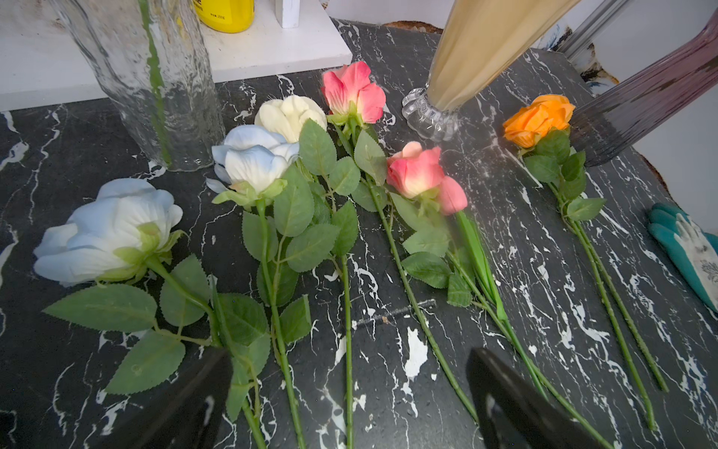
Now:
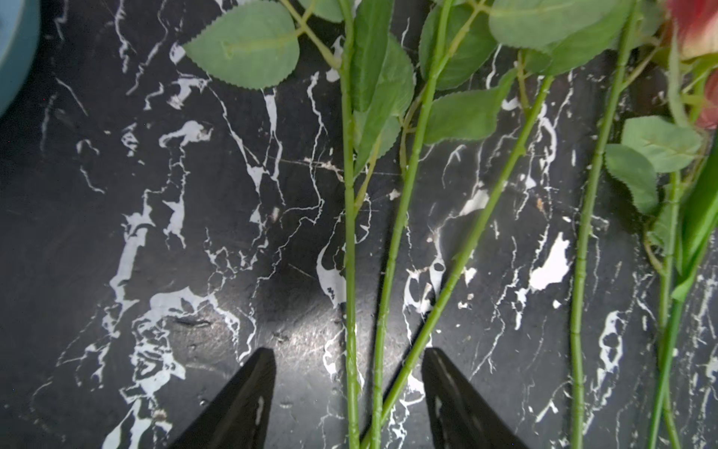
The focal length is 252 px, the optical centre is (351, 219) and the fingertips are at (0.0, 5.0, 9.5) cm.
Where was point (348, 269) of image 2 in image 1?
out of view
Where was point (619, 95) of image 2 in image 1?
[391, 231]
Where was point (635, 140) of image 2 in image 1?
[416, 247]
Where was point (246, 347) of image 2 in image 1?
out of view
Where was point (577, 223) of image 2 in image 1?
[415, 314]
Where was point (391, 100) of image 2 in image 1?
[254, 331]
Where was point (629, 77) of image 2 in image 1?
[390, 220]
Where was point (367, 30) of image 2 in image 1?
[220, 313]
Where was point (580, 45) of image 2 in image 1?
[346, 238]
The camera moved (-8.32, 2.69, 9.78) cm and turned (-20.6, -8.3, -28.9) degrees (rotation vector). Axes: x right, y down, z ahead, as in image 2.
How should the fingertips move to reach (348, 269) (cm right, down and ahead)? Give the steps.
Match in image 1: out of view, so can't triangulate
Depth by eye ≈ 13.4 cm
Right of the camera ≈ -0.1 cm
Down from the camera ≈ 2.5 cm
Offset = (right, down, depth) - fingertips = (-0.1, 2.5, 13.4) - (0.0, 5.0, 9.5) = (-0.1, -2.5, 3.9) cm
Would closing now pinch that exact spot? no
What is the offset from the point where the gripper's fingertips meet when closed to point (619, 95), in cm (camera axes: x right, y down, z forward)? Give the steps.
Match in image 1: (391, 231)
Lens distortion: small
Corrected for the turn = (391, 231) rotated by (20.6, 8.3, 28.9) degrees = (442, 170)
Disparity in x = 442 - 619 = -177 px
Pixels from centre = 442 - 351 = 91 px
Depth = (focal length · move right - pixels from centre · move ahead) / disparity = (252 · (-8.32) - 91 · 9.78) / (-177) = (-2096.64 - 889.98) / (-177) = -2986.62 / (-177) = 16.9 cm
Right of the camera ≈ 18.1 cm
Down from the camera ≈ -7.8 cm
Offset = (right, down, depth) - fingertips = (18.1, -7.8, 16.9) - (0.0, 5.0, 9.5) = (18.1, -12.8, 7.4) cm
Would closing now pinch that exact spot? no
